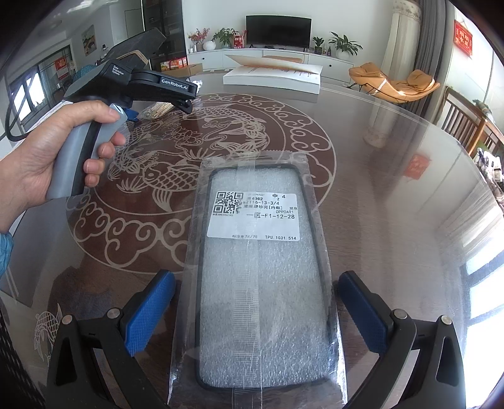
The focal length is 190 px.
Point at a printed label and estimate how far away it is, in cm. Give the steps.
Pixel: (254, 215)
Endpoints: (211, 214), (298, 217)
Apparent size = √((298 - 211)² + (217 - 214)²) = 87 px
Physical size ≈ 5.8 cm
Distance = focal length · physical size / apparent size = 190 · 5.8 / 87 = 12.7 cm
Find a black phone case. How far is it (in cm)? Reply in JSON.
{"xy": [261, 277], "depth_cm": 10.2}
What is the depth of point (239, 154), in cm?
18.7
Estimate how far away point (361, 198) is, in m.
0.155
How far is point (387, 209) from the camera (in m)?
0.147
